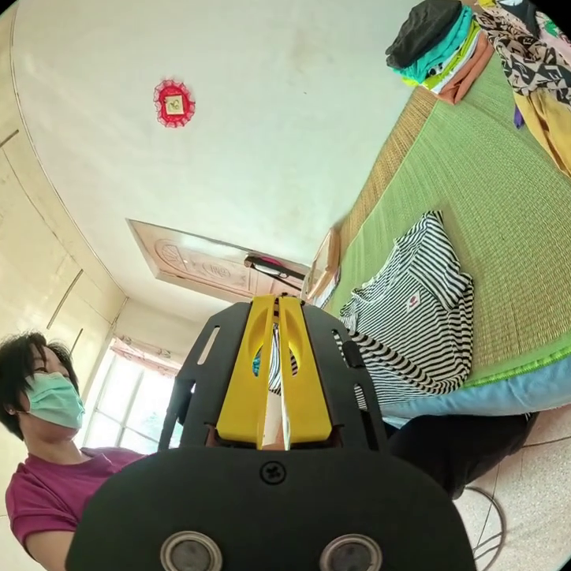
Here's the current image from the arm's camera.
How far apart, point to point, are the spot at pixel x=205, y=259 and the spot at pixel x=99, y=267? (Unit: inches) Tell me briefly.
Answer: They're about 83.3 inches apart.
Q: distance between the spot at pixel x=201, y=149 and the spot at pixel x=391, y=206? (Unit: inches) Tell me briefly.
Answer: It's about 45.0 inches.
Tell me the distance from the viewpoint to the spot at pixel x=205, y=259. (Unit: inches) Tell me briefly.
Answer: 88.8 inches, roughly.
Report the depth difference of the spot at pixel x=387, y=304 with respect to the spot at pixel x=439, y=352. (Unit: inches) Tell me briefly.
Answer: The spot at pixel x=387, y=304 sits 10.8 inches further back.
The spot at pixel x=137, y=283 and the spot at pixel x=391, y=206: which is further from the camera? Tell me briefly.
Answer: It would be the spot at pixel x=137, y=283.
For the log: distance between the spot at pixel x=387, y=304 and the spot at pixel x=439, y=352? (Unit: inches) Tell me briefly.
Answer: Estimated: 11.1 inches.
